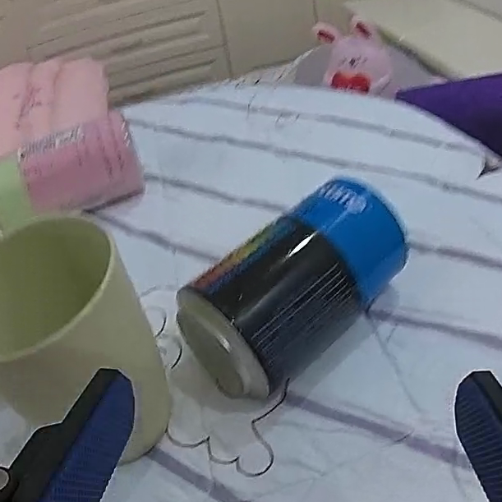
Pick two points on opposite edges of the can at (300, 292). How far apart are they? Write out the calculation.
Physical size ≈ 6.0 cm
Endpoints: (258, 234), (333, 337)
Size in the image = √((333 − 258)² + (337 − 234)²) = 127 px
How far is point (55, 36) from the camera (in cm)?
170.6
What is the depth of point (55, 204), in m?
0.349
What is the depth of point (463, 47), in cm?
122.1
